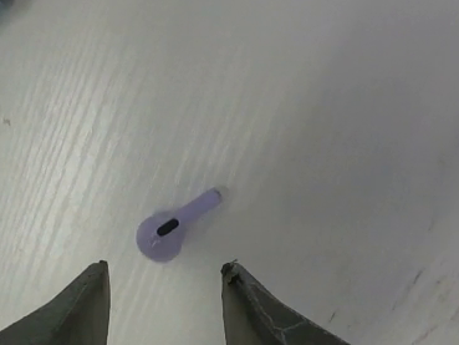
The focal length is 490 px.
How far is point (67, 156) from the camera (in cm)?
17.1
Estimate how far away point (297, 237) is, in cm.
16.3
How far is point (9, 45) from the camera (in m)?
0.16
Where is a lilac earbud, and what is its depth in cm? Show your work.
Pixel: (162, 233)
Endpoints: (144, 254), (207, 190)
Size in the image = sqrt((207 - 144)**2 + (254 - 190)**2) = 90 px
True size ~ 3.3 cm
Depth = focal length * true size / size in the image = 490 * 3.3 / 90 = 18.0 cm
